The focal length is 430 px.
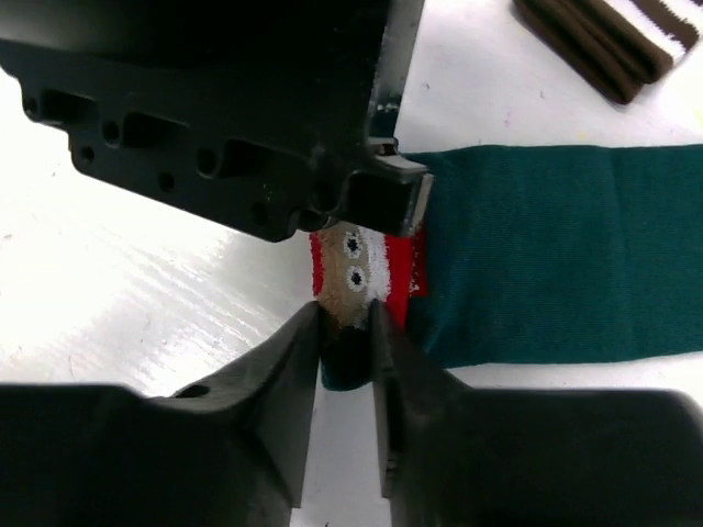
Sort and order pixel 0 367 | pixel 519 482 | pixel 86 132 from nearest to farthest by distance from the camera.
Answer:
pixel 519 482 → pixel 86 132 → pixel 0 367

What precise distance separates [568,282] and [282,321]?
0.110m

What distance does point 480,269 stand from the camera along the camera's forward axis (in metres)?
0.164

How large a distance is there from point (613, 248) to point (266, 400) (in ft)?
0.505

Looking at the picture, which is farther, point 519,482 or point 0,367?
point 0,367

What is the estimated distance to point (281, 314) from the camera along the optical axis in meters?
0.161

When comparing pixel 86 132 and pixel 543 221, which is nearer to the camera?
pixel 86 132

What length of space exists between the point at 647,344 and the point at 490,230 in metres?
0.075

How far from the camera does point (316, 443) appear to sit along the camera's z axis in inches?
6.10

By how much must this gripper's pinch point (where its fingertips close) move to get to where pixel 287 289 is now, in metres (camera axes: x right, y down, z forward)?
(-0.022, -0.008, 0.013)

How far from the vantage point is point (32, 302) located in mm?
156

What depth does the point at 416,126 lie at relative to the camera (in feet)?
0.578

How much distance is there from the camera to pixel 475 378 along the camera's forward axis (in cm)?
16.2

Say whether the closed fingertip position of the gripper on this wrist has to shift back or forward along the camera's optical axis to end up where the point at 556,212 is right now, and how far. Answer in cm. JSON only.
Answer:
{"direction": "forward", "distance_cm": 2.1}

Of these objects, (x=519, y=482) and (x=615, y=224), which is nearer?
(x=519, y=482)

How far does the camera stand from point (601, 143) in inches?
7.09

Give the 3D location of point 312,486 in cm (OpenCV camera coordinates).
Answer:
(-1.7, 8.0, 15.2)

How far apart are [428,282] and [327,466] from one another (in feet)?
0.248

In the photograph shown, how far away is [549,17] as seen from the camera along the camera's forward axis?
18.1cm

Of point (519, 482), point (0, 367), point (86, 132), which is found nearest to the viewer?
point (519, 482)

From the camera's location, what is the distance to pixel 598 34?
0.177 metres

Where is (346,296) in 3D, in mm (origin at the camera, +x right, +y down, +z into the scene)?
(-5, 11, 139)

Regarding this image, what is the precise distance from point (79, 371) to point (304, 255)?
0.297ft

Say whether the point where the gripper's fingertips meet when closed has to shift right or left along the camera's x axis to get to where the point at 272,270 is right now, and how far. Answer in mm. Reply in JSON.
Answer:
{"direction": "left", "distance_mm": 28}

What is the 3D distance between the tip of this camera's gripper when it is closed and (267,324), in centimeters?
3.2

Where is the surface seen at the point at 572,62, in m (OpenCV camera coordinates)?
(0.091, -0.086, 0.183)

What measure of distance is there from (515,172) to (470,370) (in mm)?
80
